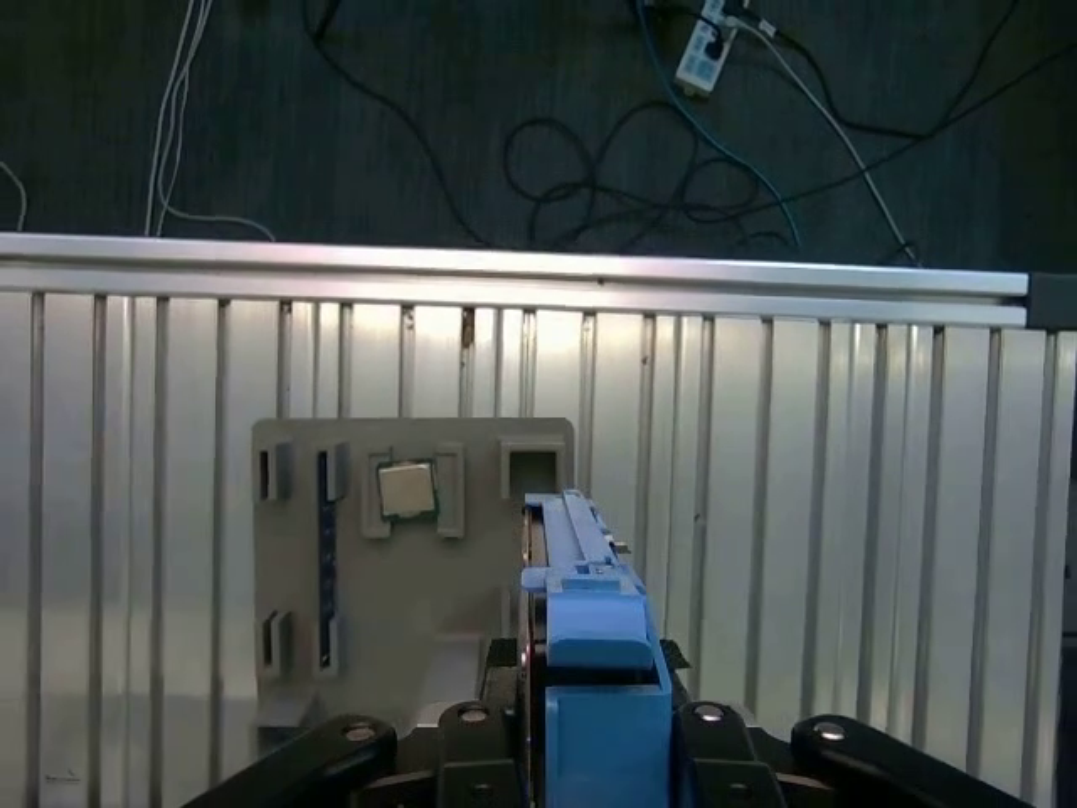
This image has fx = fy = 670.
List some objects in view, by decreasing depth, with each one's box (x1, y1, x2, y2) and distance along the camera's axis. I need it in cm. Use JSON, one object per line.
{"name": "black cable", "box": [301, 0, 759, 252], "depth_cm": 128.3}
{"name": "white power strip", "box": [675, 0, 739, 98], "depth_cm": 126.2}
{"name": "white cable", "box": [146, 0, 276, 241], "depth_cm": 125.3}
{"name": "silver square chip", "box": [377, 461, 438, 520], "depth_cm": 42.0}

